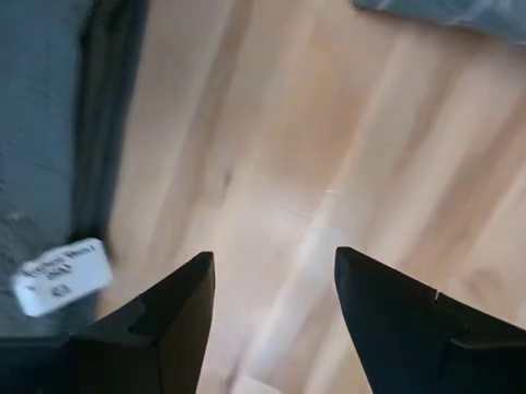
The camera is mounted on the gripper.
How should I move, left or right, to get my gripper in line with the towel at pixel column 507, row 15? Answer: right
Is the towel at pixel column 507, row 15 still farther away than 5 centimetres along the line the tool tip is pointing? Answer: Yes
